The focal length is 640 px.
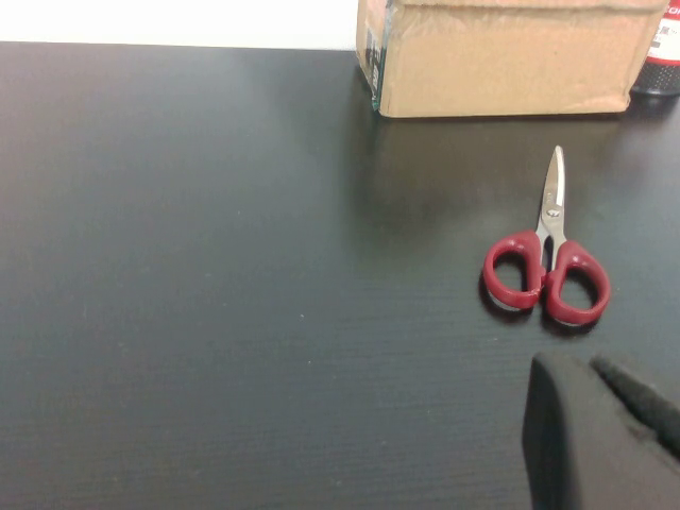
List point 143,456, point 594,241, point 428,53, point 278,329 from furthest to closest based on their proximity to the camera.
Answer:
point 428,53
point 594,241
point 278,329
point 143,456

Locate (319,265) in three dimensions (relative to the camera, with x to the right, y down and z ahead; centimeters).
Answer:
(-0.9, -0.2, 34.3)

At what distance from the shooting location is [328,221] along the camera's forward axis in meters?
0.37

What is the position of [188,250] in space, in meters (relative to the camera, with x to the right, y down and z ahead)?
(-0.078, -0.010, 0.343)

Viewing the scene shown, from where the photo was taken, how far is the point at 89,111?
444 millimetres

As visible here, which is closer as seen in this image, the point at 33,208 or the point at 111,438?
the point at 111,438

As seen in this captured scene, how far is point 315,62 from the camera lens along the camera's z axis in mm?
540

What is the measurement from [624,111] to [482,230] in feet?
0.72

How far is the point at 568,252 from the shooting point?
350 mm

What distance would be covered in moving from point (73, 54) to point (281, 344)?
34.4cm

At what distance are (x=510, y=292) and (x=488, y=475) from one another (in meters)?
0.10

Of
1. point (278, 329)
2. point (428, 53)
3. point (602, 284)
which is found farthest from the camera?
point (428, 53)

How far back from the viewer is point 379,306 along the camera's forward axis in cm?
32.3

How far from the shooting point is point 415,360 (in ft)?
0.98

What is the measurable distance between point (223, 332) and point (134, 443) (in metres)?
0.07

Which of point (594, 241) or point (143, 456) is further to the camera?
point (594, 241)

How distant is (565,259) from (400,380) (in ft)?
0.40

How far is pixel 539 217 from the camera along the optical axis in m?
0.39

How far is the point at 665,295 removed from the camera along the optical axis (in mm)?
348

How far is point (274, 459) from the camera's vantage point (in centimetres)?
25.4

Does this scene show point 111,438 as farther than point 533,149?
No

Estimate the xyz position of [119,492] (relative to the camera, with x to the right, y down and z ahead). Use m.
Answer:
(-0.080, 0.082, 0.239)

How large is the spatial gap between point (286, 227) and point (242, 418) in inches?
5.12
